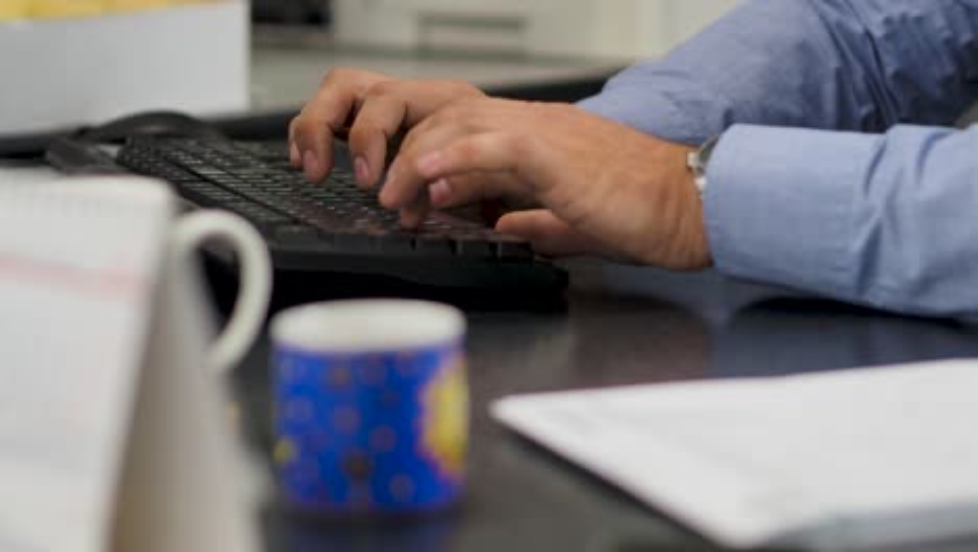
<question>Estimate the camera's range to the blue polka dot mug at (x=370, y=406). I need it in m. Digits only.</question>
<answer>1.33</answer>
<question>Hey, how wide's the blue polka dot mug at (x=370, y=406), in m? Digits only.</question>
<answer>0.09</answer>
<question>For the log: distance between the blue polka dot mug at (x=370, y=406) and the black keyboard at (x=339, y=224), in m? Digits only.</question>
<answer>0.42</answer>
